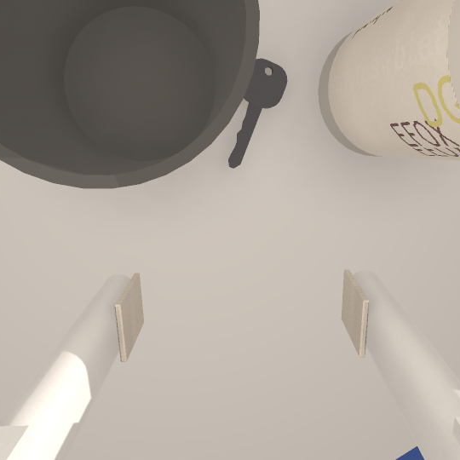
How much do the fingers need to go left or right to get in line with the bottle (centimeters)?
right by 5.1 centimetres
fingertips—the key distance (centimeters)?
9.1 centimetres
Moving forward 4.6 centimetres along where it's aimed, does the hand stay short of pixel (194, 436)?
no
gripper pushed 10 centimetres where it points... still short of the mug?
no
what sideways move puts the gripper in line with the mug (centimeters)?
left by 6.4 centimetres
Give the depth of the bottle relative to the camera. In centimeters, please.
10.6 centimetres
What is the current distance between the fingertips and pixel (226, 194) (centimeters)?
5.8 centimetres
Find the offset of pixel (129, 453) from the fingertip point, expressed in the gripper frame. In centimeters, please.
left by 6.0 centimetres, down by 10.5 centimetres and forward by 2.8 centimetres
